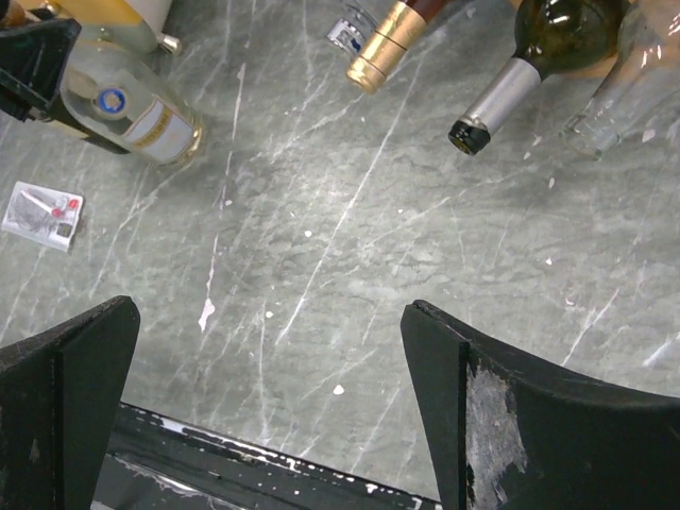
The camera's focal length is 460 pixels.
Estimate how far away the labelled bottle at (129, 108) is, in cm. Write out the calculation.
True span ≈ 8.5 cm
Opposite edges: (111, 140), (152, 71)
Span in pixels = √((152 - 111)² + (140 - 71)²) = 80 px
Depth = focal length × true span / span in pixels = 460 × 8.5 / 80 = 48.9 cm
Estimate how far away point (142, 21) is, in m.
0.526
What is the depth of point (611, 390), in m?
0.075
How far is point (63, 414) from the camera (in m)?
0.101
